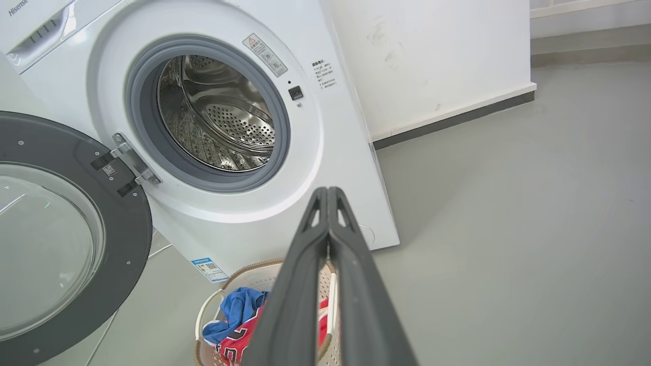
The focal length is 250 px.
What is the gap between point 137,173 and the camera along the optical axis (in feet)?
1.906

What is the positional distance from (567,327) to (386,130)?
2.828 feet

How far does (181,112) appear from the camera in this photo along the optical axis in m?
0.824

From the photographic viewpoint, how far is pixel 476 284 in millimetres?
545

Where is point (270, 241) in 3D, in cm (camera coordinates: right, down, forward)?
(-14.0, 16.3, 68.1)

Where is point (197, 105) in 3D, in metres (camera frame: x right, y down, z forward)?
(-0.444, -0.266, 0.894)

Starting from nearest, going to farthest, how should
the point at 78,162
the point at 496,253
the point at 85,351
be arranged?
the point at 78,162 → the point at 496,253 → the point at 85,351

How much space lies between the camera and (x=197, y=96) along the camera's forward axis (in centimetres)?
87.8

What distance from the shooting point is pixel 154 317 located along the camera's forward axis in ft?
2.788

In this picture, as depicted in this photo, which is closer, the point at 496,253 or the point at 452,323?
the point at 452,323

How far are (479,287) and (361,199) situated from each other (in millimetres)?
317

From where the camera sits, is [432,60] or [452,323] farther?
[432,60]

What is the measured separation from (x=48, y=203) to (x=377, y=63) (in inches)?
39.93

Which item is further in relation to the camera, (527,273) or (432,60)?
(432,60)

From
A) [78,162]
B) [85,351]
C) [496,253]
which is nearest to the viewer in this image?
[78,162]

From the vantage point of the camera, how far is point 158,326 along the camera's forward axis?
810 mm

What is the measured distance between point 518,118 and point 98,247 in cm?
134.4

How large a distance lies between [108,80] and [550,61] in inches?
66.93

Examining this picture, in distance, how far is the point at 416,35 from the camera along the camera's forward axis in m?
0.903

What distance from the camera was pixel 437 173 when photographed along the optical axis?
88.2 centimetres

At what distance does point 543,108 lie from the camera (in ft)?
3.061

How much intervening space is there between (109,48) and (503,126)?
1.190 meters

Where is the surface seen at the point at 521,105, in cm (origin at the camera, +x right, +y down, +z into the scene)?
(80.9, -30.7, 100.3)
